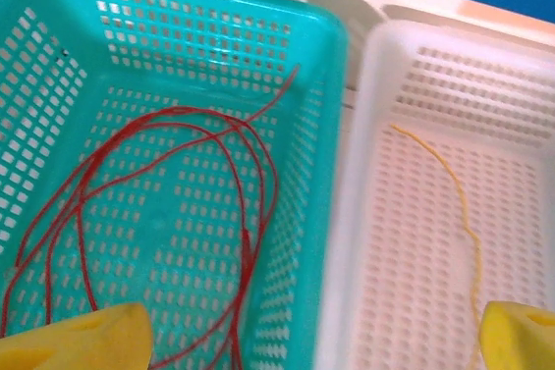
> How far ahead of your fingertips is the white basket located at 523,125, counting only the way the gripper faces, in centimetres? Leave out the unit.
30.5
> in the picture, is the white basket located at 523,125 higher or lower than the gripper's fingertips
higher
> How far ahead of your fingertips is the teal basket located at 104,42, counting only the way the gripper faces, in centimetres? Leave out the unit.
30.6
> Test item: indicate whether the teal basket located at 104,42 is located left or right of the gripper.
left
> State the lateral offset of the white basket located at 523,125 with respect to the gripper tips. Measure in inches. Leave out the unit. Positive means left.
-8.3
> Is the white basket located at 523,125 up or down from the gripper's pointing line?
down
